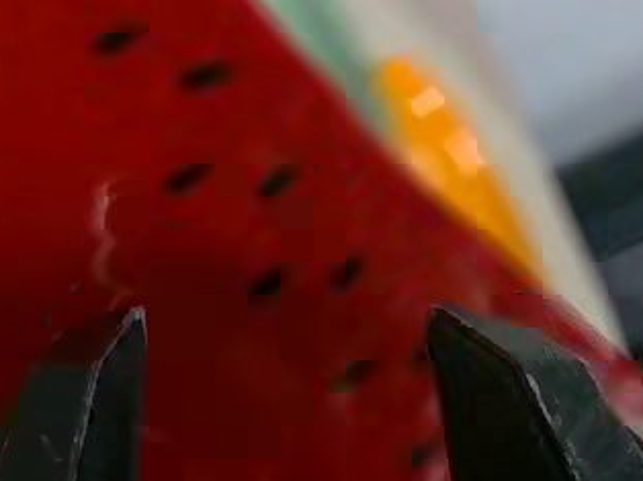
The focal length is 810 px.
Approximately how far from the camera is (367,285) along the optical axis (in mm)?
129

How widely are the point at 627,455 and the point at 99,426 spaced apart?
0.046m

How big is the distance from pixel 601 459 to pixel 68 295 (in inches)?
2.94

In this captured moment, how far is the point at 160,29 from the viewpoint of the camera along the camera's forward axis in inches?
4.70

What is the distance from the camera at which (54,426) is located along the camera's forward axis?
6.8 cm

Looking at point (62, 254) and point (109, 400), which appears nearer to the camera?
point (109, 400)

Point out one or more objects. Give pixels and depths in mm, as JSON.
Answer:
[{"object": "wedge", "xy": [175, 222], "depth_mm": 121}]

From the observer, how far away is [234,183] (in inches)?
4.89

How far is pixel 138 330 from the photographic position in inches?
3.84

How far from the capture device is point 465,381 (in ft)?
0.304

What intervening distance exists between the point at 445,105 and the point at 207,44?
36.1cm

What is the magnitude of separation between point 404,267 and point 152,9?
56 mm

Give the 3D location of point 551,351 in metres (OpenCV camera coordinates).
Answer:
(0.023, 0.011, 0.084)

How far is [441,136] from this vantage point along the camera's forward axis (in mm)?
468

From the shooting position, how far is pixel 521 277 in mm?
143

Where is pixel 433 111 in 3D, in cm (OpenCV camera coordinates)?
(6.1, -7.1, 46.1)
